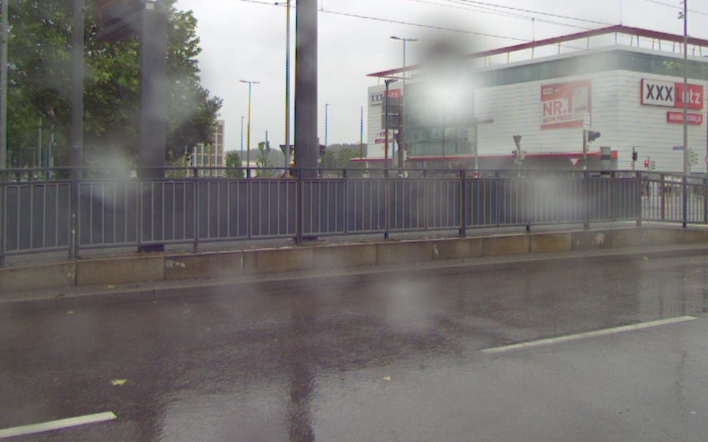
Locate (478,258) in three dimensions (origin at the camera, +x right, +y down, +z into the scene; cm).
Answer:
(171, 49, 1037)

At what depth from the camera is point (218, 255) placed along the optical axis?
8473mm

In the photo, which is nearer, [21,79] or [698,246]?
[698,246]

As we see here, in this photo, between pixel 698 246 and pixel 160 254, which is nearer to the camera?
pixel 160 254

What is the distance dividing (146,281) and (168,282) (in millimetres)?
267

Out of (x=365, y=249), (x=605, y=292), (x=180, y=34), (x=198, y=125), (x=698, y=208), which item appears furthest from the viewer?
(x=198, y=125)

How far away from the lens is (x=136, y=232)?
26.2ft

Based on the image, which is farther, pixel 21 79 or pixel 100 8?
pixel 21 79

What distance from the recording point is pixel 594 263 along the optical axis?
435 inches

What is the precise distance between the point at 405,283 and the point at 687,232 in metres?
7.05

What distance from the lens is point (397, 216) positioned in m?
10.2

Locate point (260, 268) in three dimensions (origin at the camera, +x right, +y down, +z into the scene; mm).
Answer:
(-1128, 543, 8729)

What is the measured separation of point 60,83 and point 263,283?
31678 millimetres

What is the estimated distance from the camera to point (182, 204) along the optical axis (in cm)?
832

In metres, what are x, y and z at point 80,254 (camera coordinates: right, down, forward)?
(-2.92, 0.34, 7.56)

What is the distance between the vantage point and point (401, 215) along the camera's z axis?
33.9ft

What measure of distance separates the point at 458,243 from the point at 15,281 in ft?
20.1

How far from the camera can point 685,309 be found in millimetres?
7695

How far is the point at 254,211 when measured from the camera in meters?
8.83

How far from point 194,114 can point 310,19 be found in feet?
156

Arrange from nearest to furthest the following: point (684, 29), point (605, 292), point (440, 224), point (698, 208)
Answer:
point (440, 224) < point (605, 292) < point (698, 208) < point (684, 29)

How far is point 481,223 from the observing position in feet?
38.4

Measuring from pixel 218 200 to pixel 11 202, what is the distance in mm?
2385
